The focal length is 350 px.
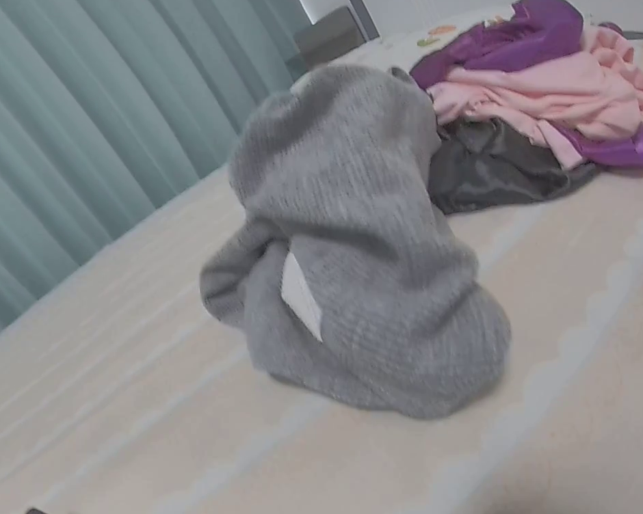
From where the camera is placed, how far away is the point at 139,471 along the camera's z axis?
158 millimetres

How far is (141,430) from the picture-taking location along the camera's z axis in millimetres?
189

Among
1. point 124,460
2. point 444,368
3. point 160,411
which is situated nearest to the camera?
point 444,368

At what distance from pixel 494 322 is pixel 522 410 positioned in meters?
0.040

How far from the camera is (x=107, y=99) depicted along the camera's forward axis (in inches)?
42.98

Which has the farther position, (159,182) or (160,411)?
(159,182)

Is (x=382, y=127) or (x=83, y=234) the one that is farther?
(x=83, y=234)

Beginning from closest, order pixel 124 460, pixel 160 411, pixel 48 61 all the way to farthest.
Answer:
pixel 124 460, pixel 160 411, pixel 48 61

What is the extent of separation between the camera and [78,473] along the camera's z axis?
168mm

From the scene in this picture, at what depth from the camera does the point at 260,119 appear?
20.0 centimetres

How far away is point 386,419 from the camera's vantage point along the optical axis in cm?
14.9

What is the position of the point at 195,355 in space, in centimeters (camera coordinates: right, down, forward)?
(-9.0, 7.1, 24.3)

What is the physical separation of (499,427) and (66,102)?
141.1 centimetres

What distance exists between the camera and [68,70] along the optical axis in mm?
1001

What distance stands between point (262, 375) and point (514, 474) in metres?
0.139

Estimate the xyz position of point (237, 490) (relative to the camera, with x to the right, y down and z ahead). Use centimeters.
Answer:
(-3.3, 10.4, 13.5)

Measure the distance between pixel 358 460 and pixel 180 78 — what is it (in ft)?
4.605

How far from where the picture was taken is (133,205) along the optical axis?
1204 millimetres

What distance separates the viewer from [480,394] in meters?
0.147

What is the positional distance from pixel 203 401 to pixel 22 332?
0.740 m

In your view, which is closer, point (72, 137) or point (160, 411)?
point (160, 411)

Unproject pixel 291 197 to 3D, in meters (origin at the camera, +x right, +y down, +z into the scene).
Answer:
(-0.014, -0.029, 0.178)

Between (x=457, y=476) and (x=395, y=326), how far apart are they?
6.0 cm
